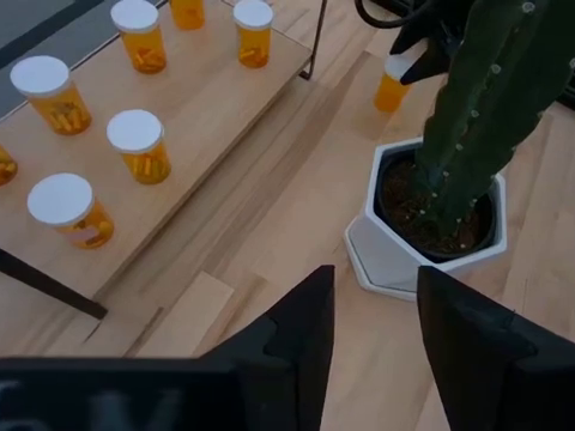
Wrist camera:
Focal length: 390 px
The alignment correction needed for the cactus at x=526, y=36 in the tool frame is 3.1 inches to the right and 3.0 inches up.
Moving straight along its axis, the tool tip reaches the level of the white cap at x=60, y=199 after 7.6 inches.
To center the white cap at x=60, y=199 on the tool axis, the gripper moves 9.3 inches to the left and 1.3 inches down.
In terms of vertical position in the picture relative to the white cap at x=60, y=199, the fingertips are further down.
